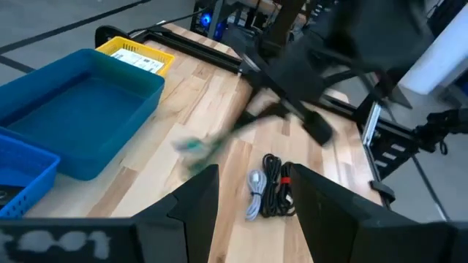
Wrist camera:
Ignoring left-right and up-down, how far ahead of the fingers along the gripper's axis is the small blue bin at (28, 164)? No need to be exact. 19 centimetres
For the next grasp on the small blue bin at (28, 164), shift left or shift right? Left
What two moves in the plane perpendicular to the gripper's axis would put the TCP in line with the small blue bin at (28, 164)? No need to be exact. 29 centimetres left; 9 centimetres down
